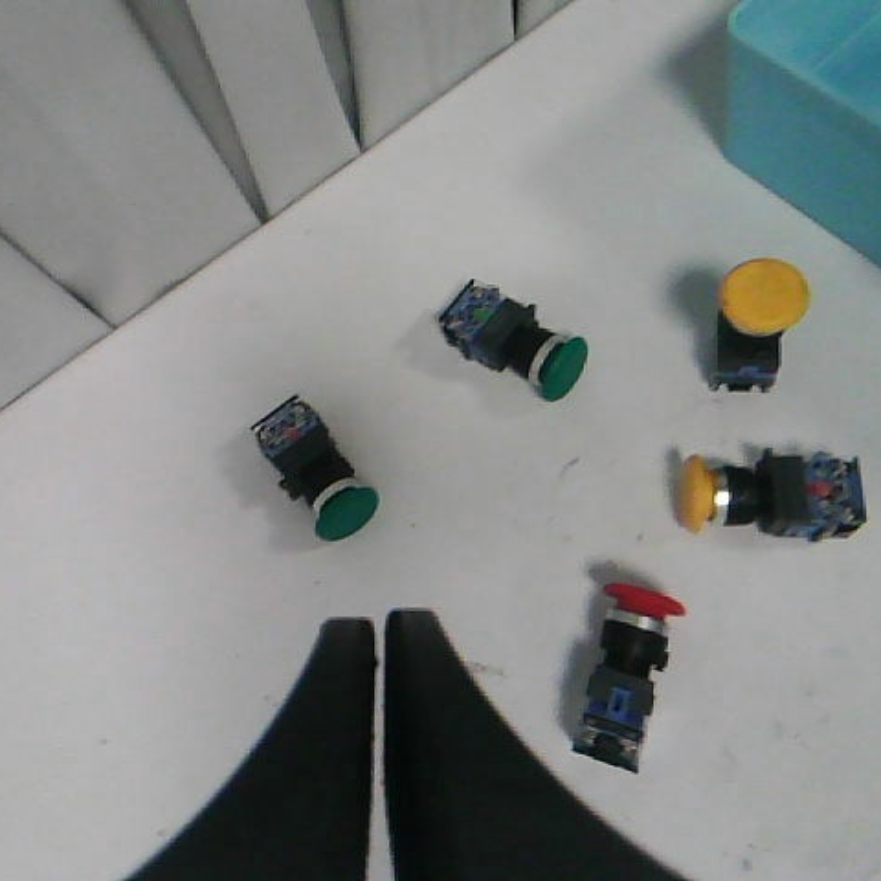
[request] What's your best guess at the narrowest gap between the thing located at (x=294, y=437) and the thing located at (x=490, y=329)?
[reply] 8.4 cm
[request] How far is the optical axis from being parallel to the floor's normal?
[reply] 22 degrees
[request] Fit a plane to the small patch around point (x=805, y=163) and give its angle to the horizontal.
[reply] 86 degrees
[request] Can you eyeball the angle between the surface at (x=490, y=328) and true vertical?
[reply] 87 degrees
